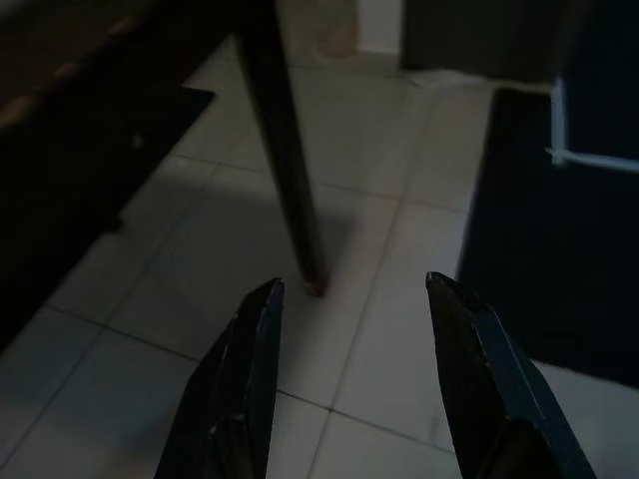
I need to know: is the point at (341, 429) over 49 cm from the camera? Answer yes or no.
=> yes
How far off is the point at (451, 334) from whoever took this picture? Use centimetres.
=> around 9.0 cm
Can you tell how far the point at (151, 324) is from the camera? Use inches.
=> around 34.8 in
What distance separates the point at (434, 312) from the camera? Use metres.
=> around 0.109 m
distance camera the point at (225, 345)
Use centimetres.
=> around 8.3 cm
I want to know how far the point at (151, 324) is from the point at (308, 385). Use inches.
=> around 14.7 in
